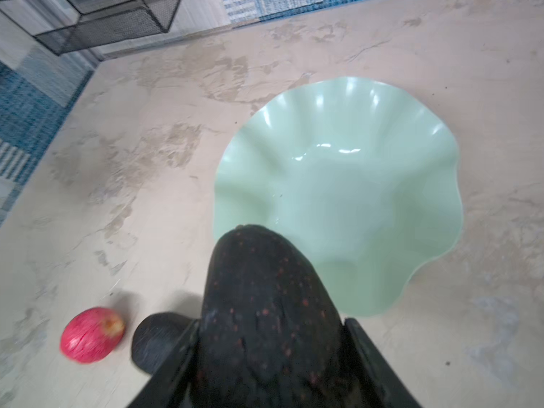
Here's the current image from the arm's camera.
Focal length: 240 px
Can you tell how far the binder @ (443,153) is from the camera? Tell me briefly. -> I can't find the binder in this picture.
Point to the fruit bowl. -> (343,109)
Tell me how far into the scene point (133,393) sits, measured from the camera. Tell me briefly. -> About 0.274 m.
